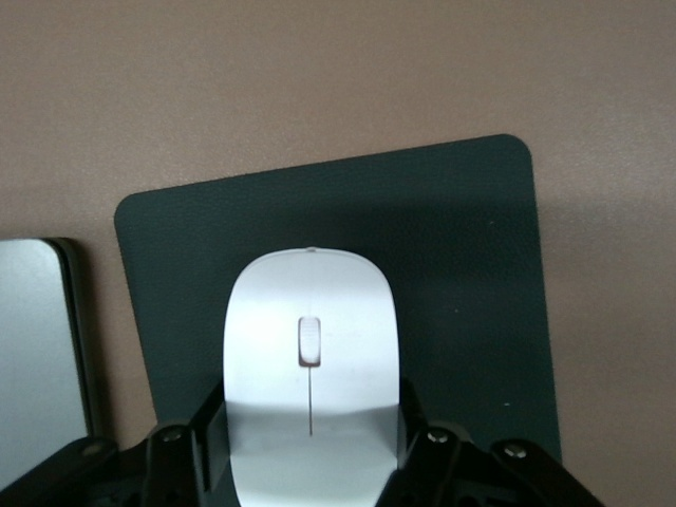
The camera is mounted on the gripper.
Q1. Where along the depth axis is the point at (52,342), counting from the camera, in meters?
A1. Around 0.151 m

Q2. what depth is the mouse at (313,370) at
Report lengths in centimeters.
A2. Around 12.4 cm

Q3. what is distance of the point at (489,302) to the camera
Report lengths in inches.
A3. Around 6.3 in

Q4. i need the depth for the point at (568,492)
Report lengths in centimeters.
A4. Around 9.2 cm

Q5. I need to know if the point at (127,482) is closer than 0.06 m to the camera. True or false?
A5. False

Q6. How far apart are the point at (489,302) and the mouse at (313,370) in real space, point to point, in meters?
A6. Around 0.078 m

